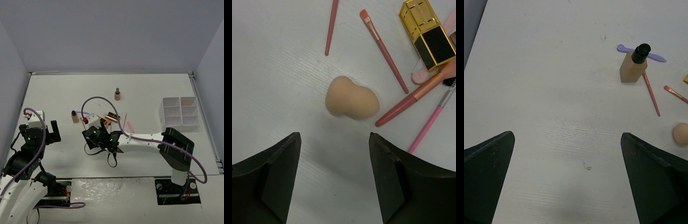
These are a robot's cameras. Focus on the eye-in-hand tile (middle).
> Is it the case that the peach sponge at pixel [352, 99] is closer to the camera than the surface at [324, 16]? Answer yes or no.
yes
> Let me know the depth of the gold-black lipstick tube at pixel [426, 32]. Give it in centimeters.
approx. 18 centimeters
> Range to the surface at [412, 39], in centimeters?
approx. 20 centimeters
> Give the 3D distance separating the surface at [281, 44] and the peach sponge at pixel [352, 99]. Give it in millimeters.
approx. 104 millimeters
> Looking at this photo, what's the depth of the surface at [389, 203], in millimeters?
approx. 98 millimeters
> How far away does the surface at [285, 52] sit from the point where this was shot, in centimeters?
approx. 20 centimeters
